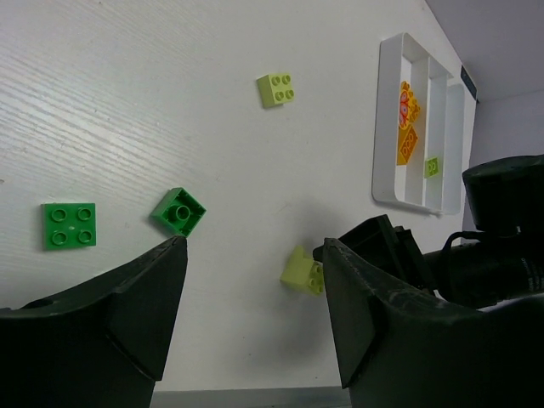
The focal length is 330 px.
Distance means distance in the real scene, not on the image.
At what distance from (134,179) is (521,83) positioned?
91.1 cm

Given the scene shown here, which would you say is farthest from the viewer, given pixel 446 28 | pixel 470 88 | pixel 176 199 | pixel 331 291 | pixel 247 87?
pixel 470 88

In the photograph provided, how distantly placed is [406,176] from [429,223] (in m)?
0.131

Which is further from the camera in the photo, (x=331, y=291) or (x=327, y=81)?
(x=327, y=81)

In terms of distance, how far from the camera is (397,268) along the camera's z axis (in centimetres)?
29.1

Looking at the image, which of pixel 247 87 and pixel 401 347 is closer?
pixel 401 347

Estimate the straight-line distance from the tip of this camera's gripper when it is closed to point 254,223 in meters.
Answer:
0.213

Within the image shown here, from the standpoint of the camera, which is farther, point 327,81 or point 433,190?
point 433,190

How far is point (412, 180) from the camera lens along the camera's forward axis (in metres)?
0.568

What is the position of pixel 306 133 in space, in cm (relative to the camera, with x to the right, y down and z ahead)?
(5.1, -9.1, 41.5)

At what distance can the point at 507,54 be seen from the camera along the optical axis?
0.710 m

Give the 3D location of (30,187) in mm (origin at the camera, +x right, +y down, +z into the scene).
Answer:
(-165, -14, 231)

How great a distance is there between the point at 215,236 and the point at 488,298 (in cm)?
25.1

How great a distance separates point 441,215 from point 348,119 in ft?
1.146

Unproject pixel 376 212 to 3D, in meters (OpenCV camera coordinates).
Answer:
(0.173, 0.009, 0.519)

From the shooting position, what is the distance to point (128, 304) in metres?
0.088

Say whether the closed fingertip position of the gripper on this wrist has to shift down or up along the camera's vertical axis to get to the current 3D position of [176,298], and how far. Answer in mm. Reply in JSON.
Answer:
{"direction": "down", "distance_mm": 20}

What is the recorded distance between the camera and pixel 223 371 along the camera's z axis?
33.7 cm

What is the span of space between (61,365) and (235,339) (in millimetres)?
304

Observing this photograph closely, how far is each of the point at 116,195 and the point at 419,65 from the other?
1.820 feet

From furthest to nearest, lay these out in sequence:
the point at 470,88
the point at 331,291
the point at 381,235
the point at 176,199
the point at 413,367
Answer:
the point at 470,88 → the point at 381,235 → the point at 176,199 → the point at 331,291 → the point at 413,367

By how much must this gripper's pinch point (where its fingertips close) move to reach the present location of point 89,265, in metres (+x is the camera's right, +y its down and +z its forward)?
(-0.131, 0.028, 0.107)

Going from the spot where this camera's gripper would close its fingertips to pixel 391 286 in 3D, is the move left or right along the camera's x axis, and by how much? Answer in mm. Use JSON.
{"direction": "right", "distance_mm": 39}

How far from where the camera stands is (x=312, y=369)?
1.390 ft

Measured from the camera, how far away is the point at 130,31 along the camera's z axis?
27.6 cm

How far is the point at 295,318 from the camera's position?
403 mm

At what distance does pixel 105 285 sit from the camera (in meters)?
0.089
